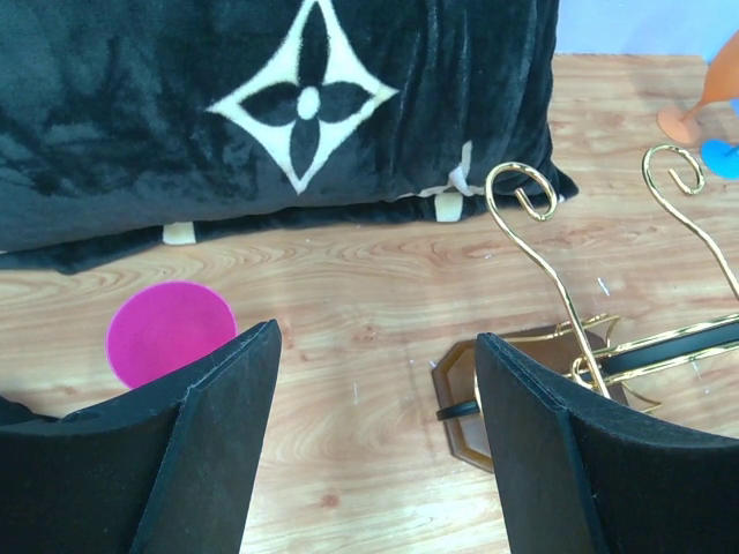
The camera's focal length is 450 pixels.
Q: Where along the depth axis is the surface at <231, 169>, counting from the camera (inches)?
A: 15 inches
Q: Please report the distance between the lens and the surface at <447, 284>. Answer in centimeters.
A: 54 centimeters
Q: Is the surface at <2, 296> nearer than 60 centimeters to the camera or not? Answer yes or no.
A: yes
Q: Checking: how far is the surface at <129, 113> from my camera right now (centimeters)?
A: 34 centimeters
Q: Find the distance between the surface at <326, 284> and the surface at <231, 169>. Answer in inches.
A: 7 inches
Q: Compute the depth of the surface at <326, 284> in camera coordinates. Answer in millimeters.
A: 514 millimeters
